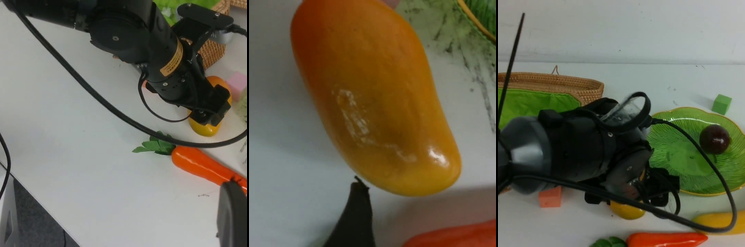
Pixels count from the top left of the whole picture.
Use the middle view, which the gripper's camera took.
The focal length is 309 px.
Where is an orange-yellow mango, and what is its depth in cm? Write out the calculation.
Position in the image: (371, 99)
Opposite edges: (319, 115), (431, 73)
Span in the image = sqrt((431 - 319)^2 + (115 - 73)^2) = 120 px
Actual span ≈ 5.9 cm
Depth = focal length * actual span / span in the image = 309 * 5.9 / 120 = 15.2 cm
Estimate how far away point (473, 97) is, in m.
0.216
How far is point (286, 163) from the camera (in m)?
0.194
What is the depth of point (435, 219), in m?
0.208
